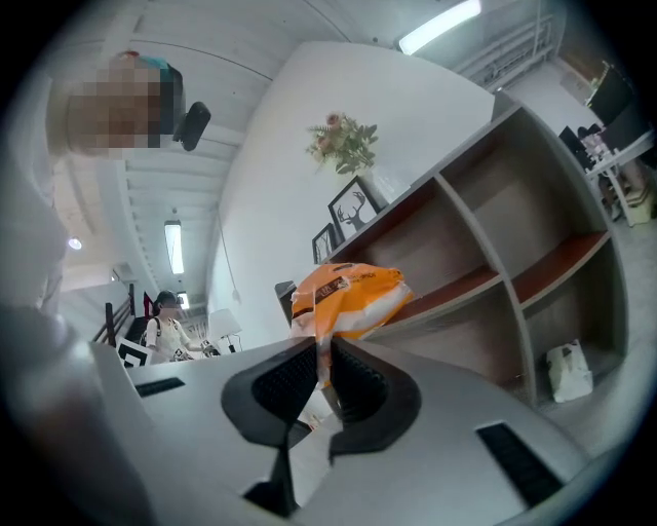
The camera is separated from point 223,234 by 1.691 m.
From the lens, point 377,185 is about 0.366 m away.
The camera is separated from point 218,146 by 1.246 m.
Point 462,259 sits 0.311 m from the camera.
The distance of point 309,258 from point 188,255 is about 3.015 m.
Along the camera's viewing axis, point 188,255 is 2.312 m out.
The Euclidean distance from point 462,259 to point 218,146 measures 2.178 m.
